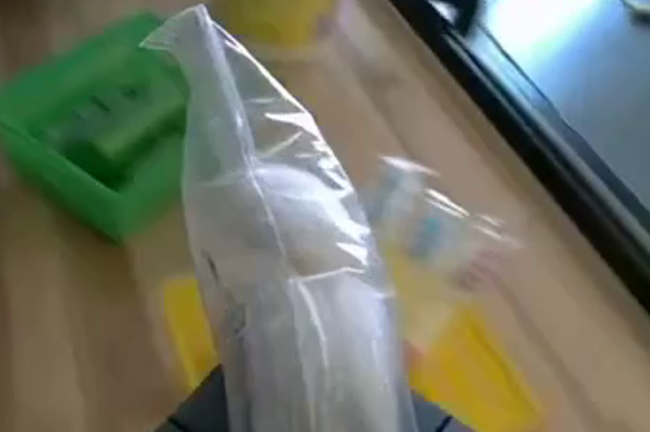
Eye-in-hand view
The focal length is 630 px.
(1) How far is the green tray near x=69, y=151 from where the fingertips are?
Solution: About 11.4 inches
